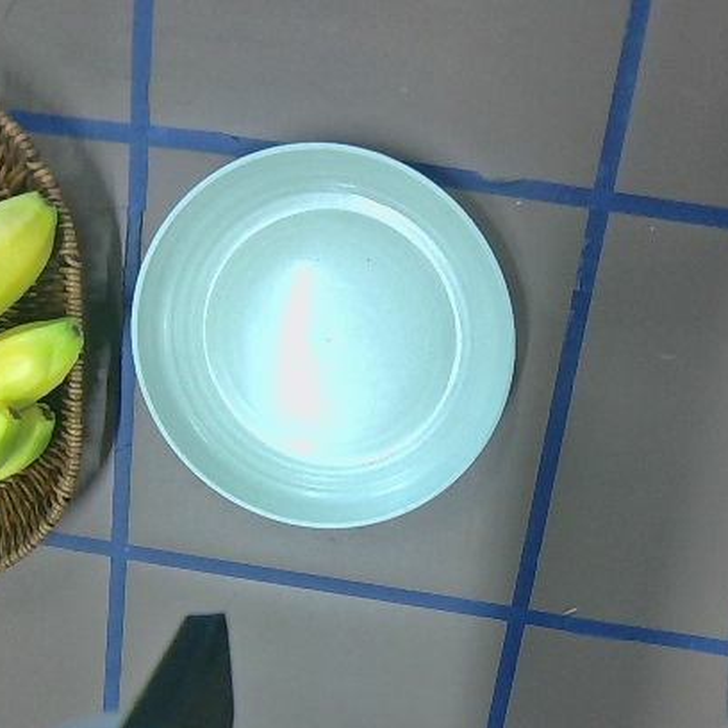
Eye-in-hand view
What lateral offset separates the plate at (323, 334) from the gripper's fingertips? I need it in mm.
Best guess: 69 mm to the left.
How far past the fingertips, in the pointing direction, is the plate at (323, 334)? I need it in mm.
Still 294 mm.
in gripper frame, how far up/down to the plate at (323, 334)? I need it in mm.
Go 27 mm up.
